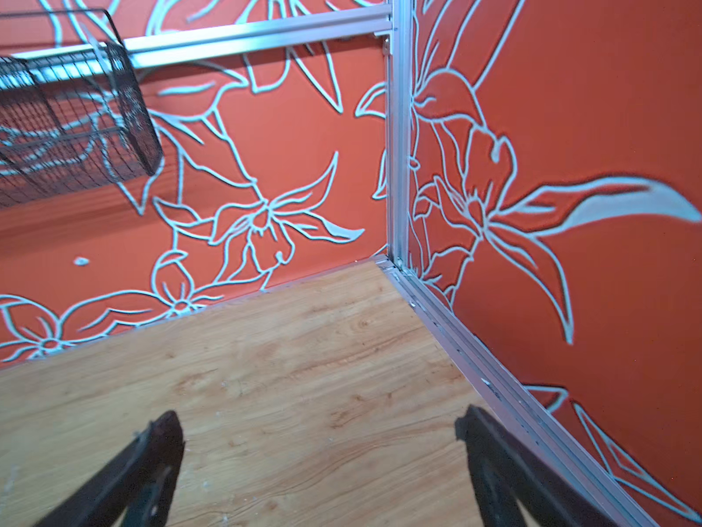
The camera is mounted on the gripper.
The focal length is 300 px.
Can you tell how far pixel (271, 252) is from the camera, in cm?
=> About 58.0 centimetres
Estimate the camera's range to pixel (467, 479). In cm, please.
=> About 31.1 centimetres
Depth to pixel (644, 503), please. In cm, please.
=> About 32.7 centimetres
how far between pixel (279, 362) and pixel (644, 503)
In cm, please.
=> About 41.8 centimetres
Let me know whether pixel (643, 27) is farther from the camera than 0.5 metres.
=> No
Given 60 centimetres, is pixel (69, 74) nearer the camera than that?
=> Yes
